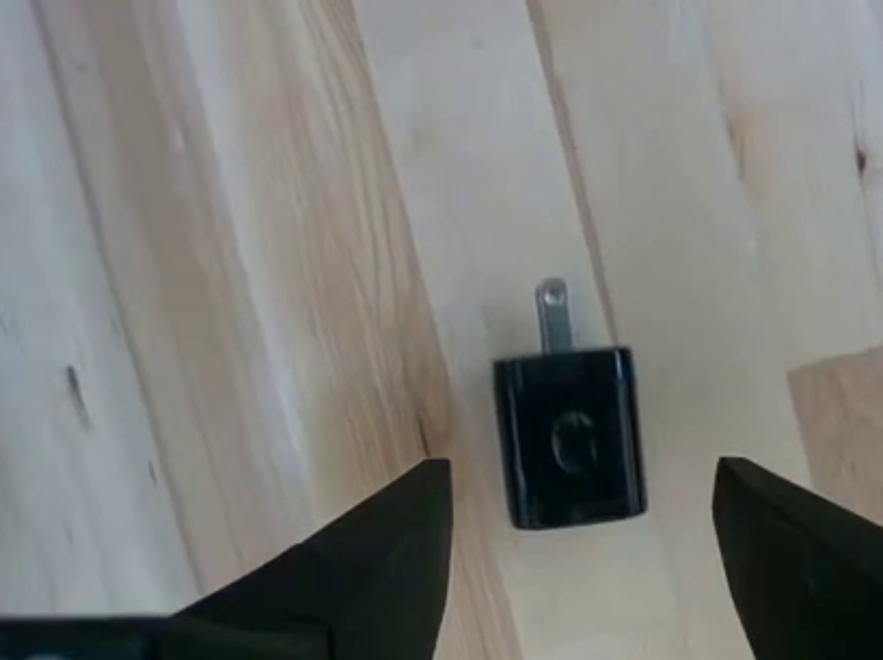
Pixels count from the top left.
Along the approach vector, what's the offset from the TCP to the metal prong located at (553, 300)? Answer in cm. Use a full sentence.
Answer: Measured along the approach axis, the fingertips are short of the metal prong located at (553, 300) by 8 cm.
